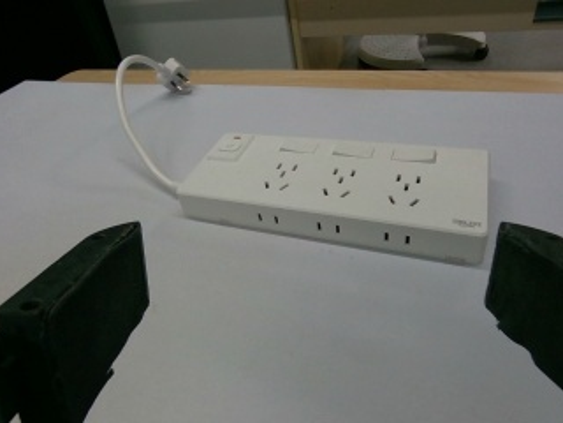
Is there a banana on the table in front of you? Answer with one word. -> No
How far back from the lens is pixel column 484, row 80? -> around 0.433 m
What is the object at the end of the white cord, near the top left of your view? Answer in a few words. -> An electrical plug
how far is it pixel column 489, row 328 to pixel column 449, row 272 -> around 0.039 m
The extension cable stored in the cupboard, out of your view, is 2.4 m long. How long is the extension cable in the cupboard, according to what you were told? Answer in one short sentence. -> The extension cable is 2.4 m long.
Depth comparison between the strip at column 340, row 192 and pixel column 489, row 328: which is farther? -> the strip at column 340, row 192
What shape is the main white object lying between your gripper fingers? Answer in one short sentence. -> It is a long, flat rectangular block.
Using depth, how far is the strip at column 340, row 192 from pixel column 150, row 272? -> around 0.141 m
